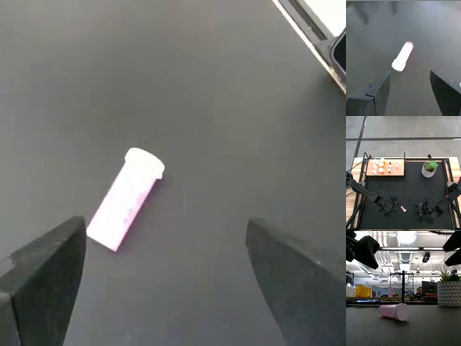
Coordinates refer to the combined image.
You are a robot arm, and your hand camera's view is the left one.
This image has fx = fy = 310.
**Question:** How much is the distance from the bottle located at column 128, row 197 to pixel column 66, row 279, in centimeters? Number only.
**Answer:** 11.0

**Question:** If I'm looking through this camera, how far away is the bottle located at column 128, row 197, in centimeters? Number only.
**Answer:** 19.1

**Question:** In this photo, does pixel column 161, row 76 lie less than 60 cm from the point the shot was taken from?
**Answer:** Yes.

